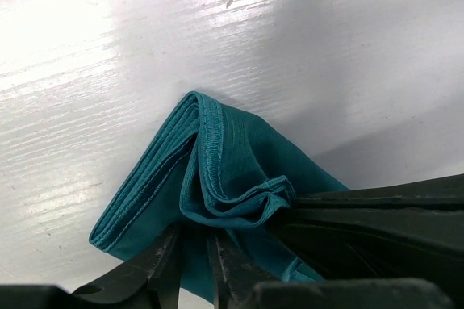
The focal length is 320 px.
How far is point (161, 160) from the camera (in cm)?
13.1
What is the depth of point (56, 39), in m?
0.12
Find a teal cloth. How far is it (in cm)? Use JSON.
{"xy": [217, 169], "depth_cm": 12.1}
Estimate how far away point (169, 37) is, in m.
0.12
